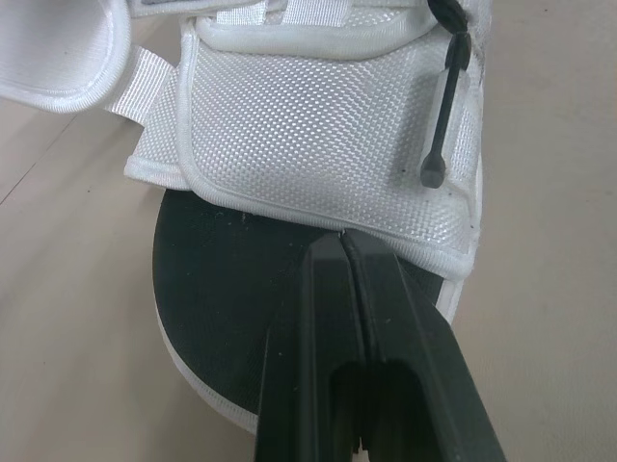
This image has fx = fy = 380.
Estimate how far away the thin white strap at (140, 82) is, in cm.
13.2
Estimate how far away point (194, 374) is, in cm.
9.9
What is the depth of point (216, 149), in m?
0.102
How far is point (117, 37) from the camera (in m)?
0.120
